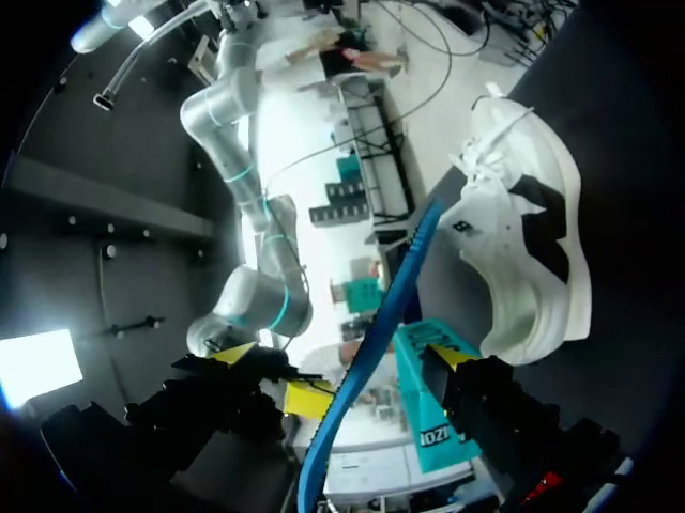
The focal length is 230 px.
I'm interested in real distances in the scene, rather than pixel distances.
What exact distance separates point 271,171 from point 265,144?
560mm

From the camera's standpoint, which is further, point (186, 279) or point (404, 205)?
point (404, 205)

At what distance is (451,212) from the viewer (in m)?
0.175

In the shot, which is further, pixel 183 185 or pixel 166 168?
pixel 183 185

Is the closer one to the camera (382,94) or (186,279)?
(186,279)

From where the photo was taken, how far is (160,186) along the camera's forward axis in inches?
81.87

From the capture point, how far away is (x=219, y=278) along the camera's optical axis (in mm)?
3127

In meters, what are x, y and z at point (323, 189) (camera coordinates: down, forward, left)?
(-1.045, 3.138, 0.282)

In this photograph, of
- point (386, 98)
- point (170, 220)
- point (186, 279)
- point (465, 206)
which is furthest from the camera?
point (386, 98)

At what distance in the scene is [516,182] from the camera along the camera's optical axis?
0.152 m

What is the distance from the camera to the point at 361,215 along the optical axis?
9.324 feet

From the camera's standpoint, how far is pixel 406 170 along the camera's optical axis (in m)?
3.037

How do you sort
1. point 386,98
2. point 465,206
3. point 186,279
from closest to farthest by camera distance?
point 465,206, point 186,279, point 386,98

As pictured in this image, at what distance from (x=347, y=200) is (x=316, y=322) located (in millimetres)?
1776

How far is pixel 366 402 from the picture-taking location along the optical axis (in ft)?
10.247

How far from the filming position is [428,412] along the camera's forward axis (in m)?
0.331

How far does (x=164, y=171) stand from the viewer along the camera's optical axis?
7.019 ft

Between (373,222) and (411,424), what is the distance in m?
2.579

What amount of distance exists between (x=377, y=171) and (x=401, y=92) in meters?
1.275

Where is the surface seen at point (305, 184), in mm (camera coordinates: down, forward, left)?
(-1146, 3161, 555)

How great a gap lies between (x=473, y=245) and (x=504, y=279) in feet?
0.264

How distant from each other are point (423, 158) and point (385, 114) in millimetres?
1545

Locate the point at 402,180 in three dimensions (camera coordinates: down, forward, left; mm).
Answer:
(-1225, 3138, -888)
